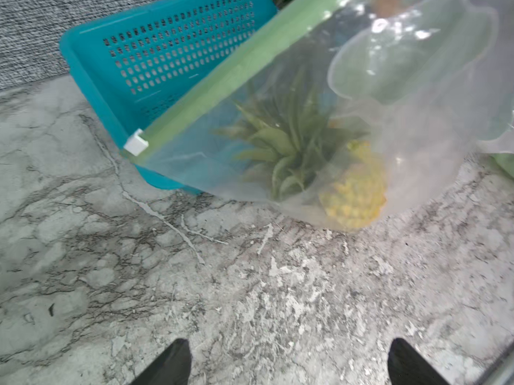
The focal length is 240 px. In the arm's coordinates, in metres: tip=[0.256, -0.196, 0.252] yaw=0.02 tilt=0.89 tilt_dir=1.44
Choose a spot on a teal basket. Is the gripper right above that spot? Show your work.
Teal basket: pixel (137, 56)
Going straight down, the gripper lands at: (253, 330)
Offset right in the picture ~ -0.193 m
Offset up in the picture ~ 0.358 m
Picture right, in the arm's axes = (cos(yaw), sin(yaw)) = (cos(0.02), sin(0.02)) = (1.000, 0.020)
Picture up, in the arm's axes = (-sin(yaw), cos(yaw)) = (-0.020, 1.000)
Move = offset right * picture right + offset up * picture up = -0.193 * (1.000, 0.020) + 0.358 * (-0.020, 1.000) = (-0.200, 0.354) m
New position = tip + move = (0.256, -0.196) + (-0.200, 0.354) = (0.056, 0.158) m
Distance to move = sqrt((-0.200)**2 + 0.354**2) = 0.407 m
Lined up (within 0.02 m)? 0.407 >= 0.02, so no
